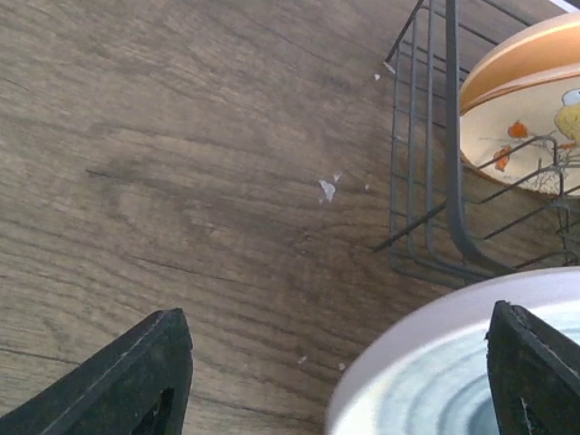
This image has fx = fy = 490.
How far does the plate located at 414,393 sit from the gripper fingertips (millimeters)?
95
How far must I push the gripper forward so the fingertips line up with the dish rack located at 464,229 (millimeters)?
122
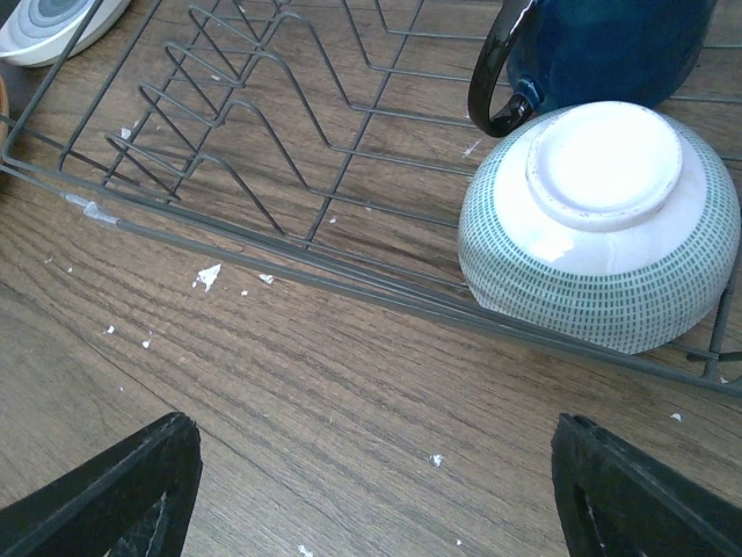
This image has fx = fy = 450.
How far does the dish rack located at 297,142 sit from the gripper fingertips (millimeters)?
249
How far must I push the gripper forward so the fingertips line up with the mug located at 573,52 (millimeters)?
139
